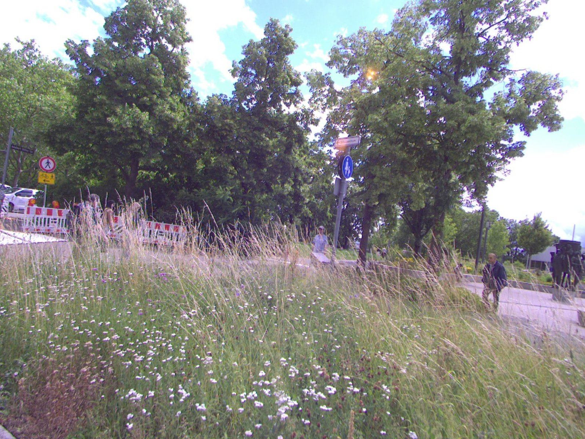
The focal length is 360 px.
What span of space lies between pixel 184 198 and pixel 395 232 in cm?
1106

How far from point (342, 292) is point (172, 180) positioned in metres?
18.4

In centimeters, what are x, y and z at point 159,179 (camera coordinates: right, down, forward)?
(-710, -205, 1929)

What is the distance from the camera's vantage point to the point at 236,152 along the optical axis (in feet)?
58.7

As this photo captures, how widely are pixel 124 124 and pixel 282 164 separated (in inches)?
294

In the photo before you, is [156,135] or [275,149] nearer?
[156,135]

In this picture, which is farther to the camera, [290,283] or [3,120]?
[3,120]

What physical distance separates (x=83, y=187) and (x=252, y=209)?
9516mm

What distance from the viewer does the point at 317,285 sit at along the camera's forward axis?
5386 mm

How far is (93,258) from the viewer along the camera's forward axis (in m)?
4.62

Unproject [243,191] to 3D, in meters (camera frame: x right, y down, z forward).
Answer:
(-2.60, -1.43, 19.03)

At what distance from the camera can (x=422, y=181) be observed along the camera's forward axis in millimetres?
14901

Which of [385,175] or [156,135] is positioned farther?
[156,135]

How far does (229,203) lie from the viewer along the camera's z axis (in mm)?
16855

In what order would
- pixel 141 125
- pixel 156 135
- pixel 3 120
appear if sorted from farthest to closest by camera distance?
pixel 3 120 > pixel 156 135 > pixel 141 125

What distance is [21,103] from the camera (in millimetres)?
28002

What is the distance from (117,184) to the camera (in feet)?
67.9

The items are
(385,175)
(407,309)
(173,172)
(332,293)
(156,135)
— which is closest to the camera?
(332,293)

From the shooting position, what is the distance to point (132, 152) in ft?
60.3

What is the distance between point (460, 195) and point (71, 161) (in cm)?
1960

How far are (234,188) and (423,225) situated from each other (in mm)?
16544

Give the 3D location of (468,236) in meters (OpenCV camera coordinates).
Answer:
(34.57, 3.25, 71.24)

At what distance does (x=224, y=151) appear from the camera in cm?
1726
